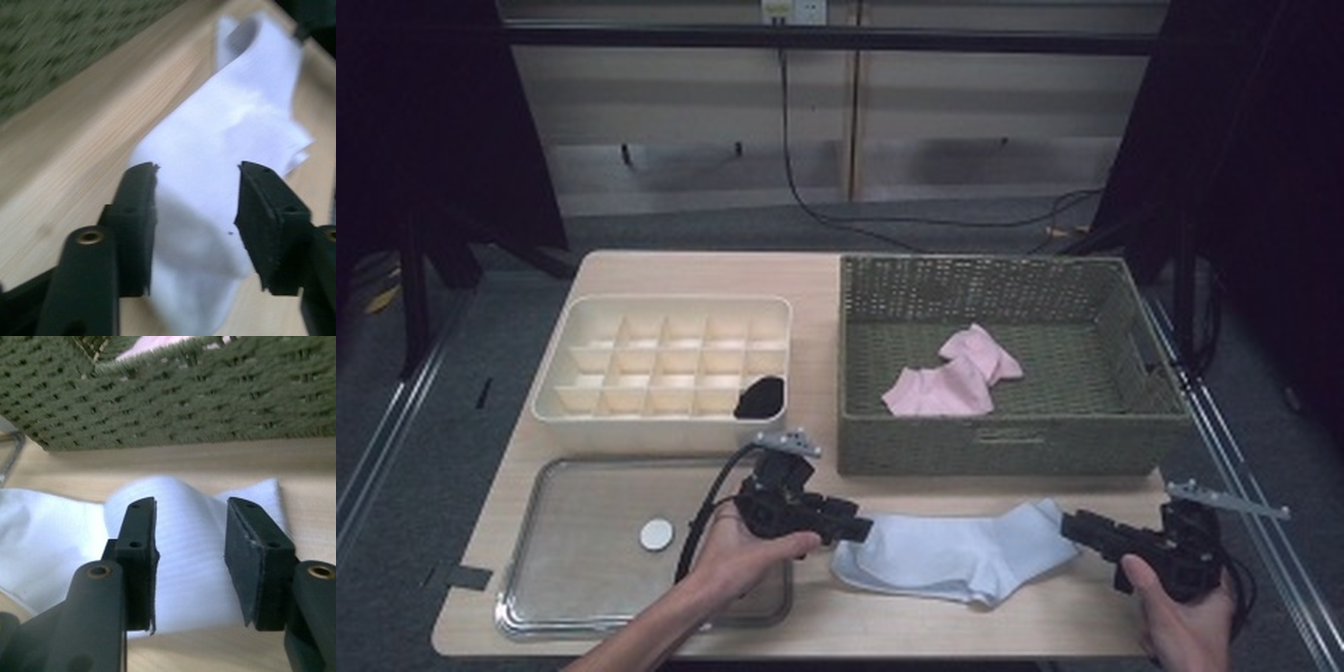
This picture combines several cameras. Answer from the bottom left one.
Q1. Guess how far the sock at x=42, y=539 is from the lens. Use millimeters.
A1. 241

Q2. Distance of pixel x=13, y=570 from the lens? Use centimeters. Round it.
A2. 23

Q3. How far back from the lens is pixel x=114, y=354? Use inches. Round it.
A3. 14

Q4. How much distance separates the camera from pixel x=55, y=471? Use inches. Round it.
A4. 11

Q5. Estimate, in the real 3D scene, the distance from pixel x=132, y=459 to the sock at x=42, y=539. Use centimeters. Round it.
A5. 10

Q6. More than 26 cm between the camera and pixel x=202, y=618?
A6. no

